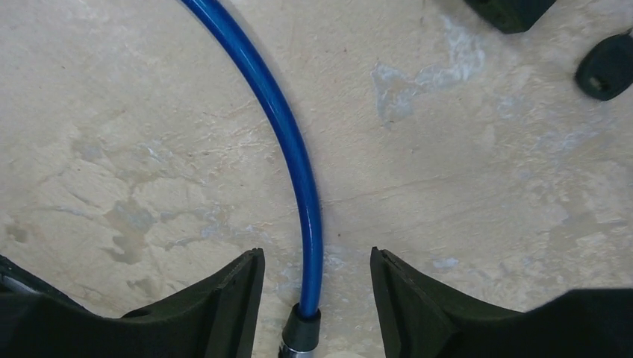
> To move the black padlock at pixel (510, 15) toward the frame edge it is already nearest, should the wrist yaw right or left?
Left.
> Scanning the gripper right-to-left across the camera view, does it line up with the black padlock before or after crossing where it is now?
Before.
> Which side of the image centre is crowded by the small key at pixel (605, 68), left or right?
Right.
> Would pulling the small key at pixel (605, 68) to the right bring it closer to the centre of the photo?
No.
